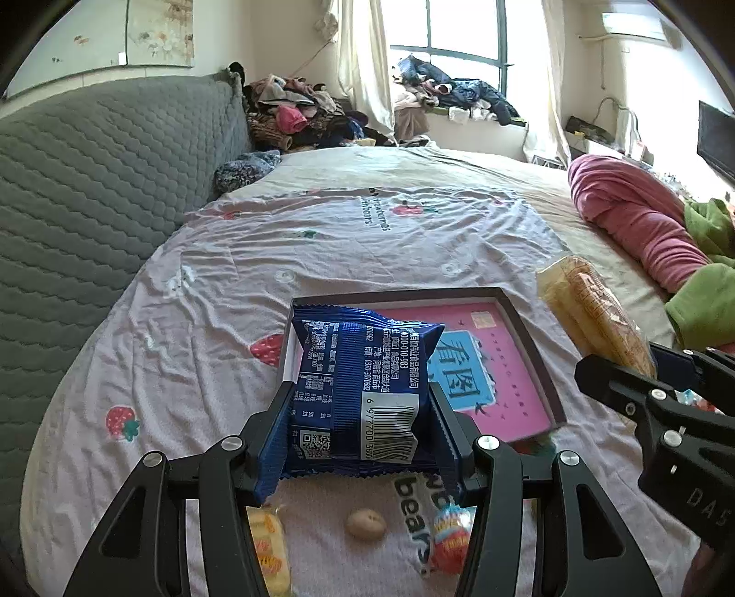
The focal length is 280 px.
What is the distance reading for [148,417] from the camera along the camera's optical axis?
10.65 inches

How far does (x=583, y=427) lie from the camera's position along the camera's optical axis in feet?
0.812

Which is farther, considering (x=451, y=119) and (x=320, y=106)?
(x=451, y=119)

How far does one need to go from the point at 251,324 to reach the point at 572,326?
1.272ft

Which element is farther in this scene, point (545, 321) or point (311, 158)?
point (311, 158)

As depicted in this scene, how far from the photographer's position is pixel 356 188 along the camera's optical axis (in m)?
0.813

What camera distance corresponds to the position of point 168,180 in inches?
26.63

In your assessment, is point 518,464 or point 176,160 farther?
point 176,160

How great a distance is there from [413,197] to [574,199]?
57.2 cm

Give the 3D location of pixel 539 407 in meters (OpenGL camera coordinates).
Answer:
(0.208, -0.110, -0.276)

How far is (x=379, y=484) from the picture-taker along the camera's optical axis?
9.51 inches

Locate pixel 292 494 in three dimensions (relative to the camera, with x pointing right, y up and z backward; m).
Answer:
(-0.069, -0.176, -0.231)

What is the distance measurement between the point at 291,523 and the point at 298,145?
174.6cm

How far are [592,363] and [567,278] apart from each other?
0.042m

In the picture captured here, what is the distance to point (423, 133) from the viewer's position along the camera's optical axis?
217.5 cm

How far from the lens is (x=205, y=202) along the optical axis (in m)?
0.890

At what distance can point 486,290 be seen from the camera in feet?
1.296
